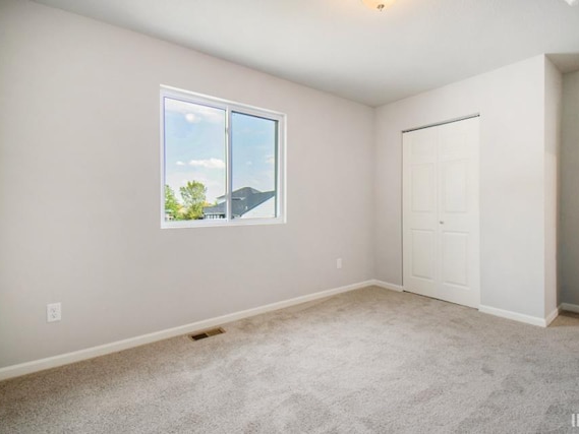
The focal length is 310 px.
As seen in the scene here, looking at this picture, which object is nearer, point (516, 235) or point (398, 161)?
point (516, 235)

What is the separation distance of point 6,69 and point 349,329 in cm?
309

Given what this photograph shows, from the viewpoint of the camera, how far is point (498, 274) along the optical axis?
9.91 feet

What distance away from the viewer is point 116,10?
2.17 m

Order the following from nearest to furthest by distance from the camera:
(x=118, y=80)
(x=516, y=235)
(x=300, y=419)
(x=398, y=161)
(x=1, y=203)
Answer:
1. (x=300, y=419)
2. (x=1, y=203)
3. (x=118, y=80)
4. (x=516, y=235)
5. (x=398, y=161)

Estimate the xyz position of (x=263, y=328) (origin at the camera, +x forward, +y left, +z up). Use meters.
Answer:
(2.76, 0.23, -1.00)

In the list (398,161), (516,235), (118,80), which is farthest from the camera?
(398,161)

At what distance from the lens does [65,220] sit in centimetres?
218

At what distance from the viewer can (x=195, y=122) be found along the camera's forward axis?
287 cm

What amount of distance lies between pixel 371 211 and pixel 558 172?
202cm

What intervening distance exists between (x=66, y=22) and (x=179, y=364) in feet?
8.18

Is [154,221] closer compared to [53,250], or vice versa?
[53,250]

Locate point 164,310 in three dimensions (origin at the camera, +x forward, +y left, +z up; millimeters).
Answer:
(2596, 1037, -780)

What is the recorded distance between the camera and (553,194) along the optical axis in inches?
114

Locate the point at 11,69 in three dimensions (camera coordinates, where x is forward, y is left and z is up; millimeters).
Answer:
(2006, 1757, 935)

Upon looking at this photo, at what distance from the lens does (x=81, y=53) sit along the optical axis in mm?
2230

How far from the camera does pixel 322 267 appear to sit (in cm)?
370

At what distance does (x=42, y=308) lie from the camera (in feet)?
6.94

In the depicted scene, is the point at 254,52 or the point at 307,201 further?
the point at 307,201

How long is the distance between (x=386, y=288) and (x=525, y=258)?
1.66 meters

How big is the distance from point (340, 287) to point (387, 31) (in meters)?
2.78

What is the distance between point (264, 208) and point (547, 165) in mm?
2748

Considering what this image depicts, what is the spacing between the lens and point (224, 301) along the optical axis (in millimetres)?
2933
